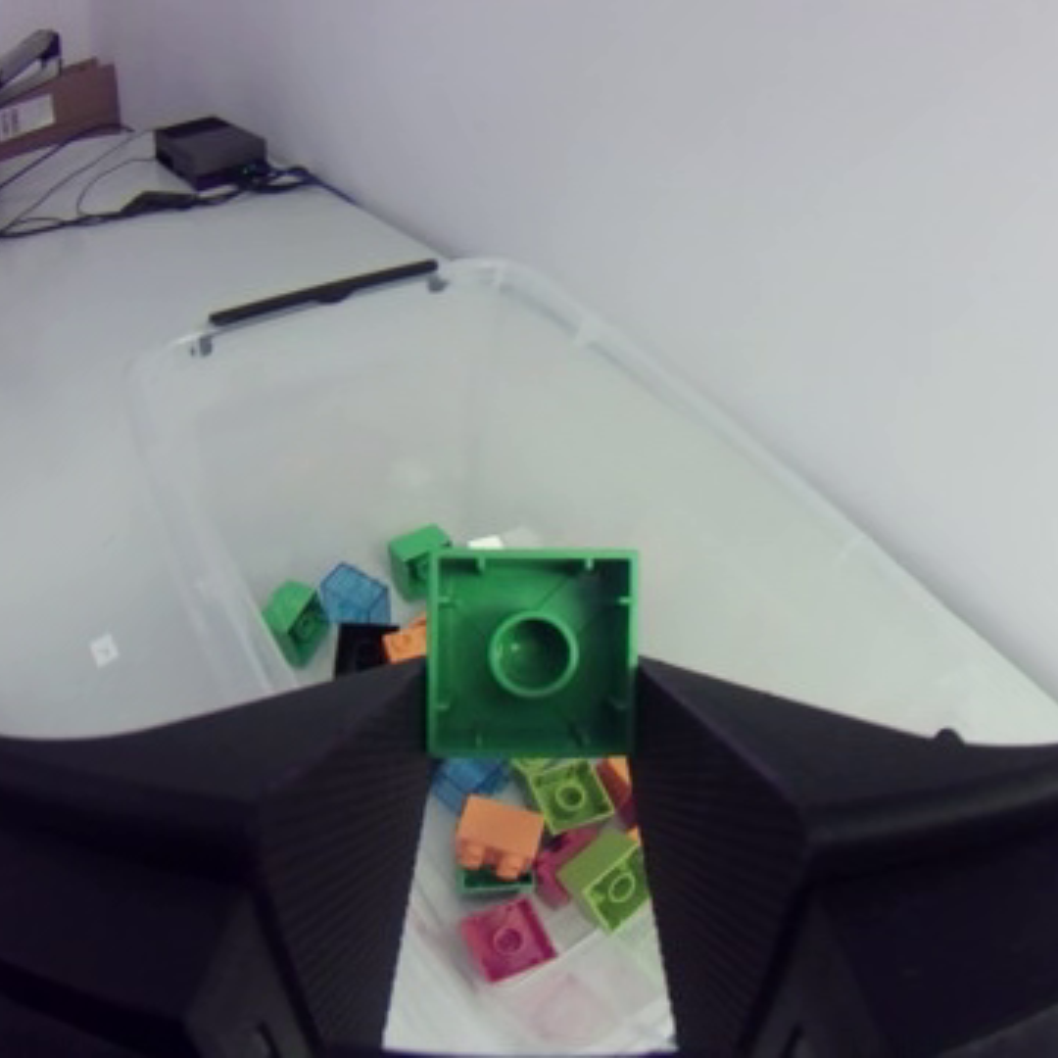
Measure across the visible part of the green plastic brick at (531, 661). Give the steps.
Physical size ≈ 3.3 cm
Opposite edges: (531, 551), (531, 756)
Apparent size = 756 - 551 = 205 px
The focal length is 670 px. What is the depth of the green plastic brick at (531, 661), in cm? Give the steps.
Distance = focal length × physical size / apparent size = 670 × 3.3 / 205 = 10.8 cm
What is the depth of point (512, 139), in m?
0.563
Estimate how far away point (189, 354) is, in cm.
23.4
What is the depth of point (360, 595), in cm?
33.3
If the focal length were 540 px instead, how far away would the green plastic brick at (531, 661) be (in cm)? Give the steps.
Distance = focal length × physical size / apparent size = 540 × 3.3 / 205 = 8.7 cm
